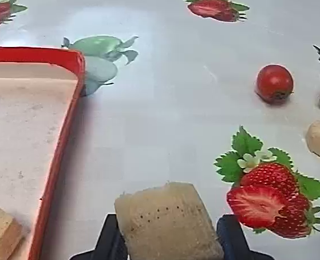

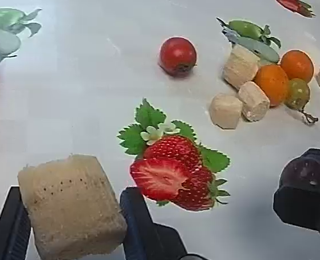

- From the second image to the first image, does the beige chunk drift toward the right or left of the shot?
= right
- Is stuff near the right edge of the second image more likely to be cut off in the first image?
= yes
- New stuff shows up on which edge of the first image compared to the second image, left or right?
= left
